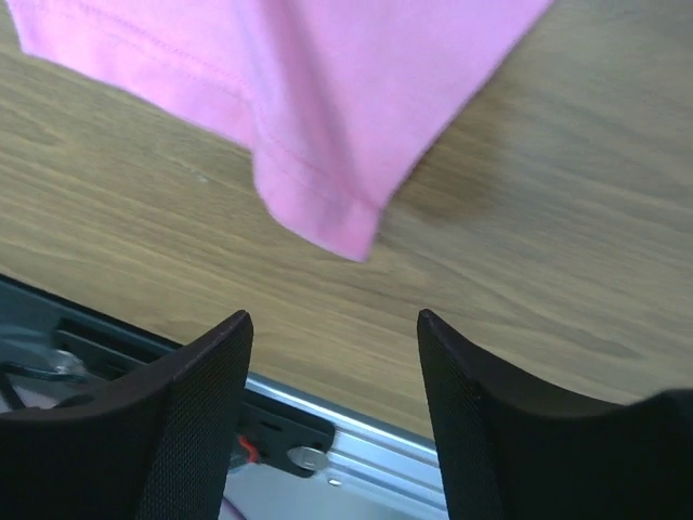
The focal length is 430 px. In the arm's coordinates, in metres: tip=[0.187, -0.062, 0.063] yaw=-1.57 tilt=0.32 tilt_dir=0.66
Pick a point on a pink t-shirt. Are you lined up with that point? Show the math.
Pink t-shirt: pixel (338, 91)
Where the gripper would land: (351, 261)
Error right in the image ≈ -0.007 m
Error up in the image ≈ 0.064 m
Image right, in the arm's axes = (cos(yaw), sin(yaw)) = (cos(-1.57), sin(-1.57)) = (0.001, -1.000)
Image up, in the arm's axes = (-sin(yaw), cos(yaw)) = (1.000, 0.001)
Move = error right × image right + error up × image up = -0.007 × (0.001, -1.000) + 0.064 × (1.000, 0.001) = (0.064, 0.007) m
Goal = tip + move = (0.187, -0.062) + (0.064, 0.007) = (0.251, -0.055) m
Length of the move = √(0.064² + 0.007²) = 0.064 m
Lined up (within 0.02 m)? 0.064 ≥ 0.02, so no
